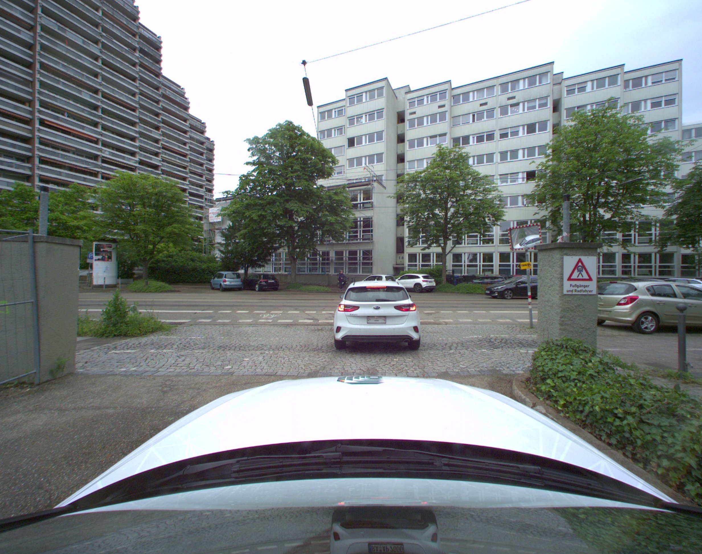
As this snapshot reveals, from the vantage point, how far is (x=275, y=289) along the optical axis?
23.3 m

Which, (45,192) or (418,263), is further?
(418,263)

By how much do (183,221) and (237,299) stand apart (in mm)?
13789

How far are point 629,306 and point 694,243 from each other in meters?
33.5

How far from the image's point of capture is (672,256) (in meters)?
31.1

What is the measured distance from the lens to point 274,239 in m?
27.2

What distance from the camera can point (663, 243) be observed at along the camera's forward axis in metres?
26.6

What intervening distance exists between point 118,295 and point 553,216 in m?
38.0

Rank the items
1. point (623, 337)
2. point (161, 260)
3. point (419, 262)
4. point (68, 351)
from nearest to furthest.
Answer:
point (68, 351), point (623, 337), point (161, 260), point (419, 262)

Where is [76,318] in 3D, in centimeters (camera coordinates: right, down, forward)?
(-404, 60, 415)

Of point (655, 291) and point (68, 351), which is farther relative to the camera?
point (655, 291)

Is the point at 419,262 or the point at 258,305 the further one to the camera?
the point at 419,262

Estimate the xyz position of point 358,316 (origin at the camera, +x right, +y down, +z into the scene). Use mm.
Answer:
(154, 773, 5438)

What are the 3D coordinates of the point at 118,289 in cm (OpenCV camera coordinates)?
(-603, 33, 730)

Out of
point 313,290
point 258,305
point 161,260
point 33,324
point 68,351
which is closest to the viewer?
point 33,324

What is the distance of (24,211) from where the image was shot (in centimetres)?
3660

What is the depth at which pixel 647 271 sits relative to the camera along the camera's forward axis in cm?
3174

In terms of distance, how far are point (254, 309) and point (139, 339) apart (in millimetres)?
5568

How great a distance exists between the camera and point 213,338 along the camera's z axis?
688cm

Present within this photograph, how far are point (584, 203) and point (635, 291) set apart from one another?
25.2m

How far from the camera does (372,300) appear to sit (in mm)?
5372

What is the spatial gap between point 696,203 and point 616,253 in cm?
913

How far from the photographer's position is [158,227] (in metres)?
23.9
